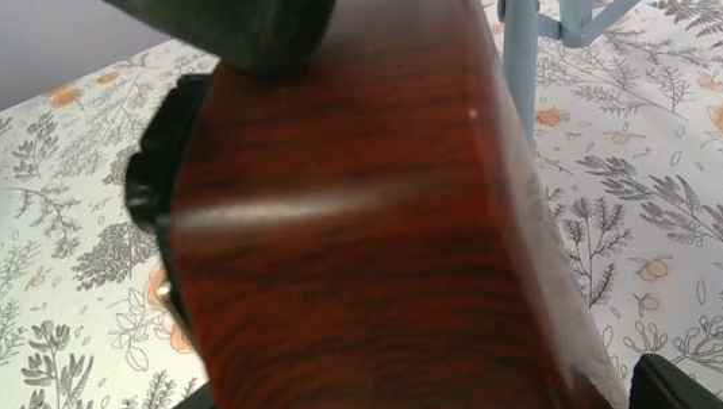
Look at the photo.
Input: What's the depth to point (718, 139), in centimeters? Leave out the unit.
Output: 29.9
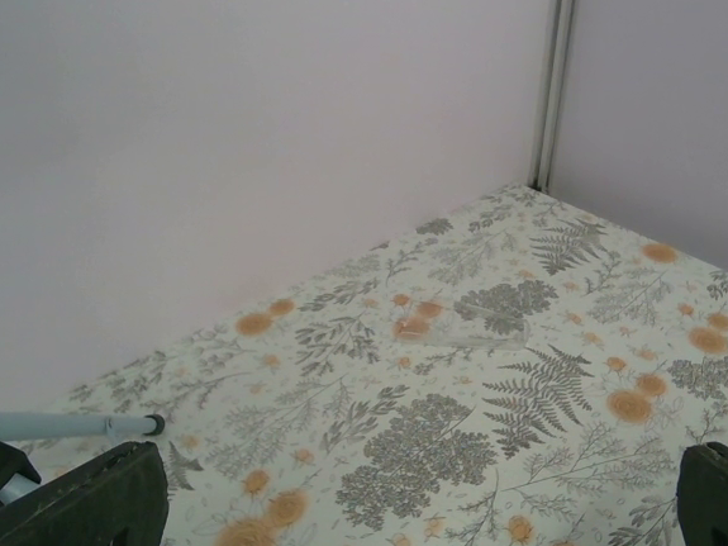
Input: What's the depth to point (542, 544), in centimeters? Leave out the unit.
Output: 40.5
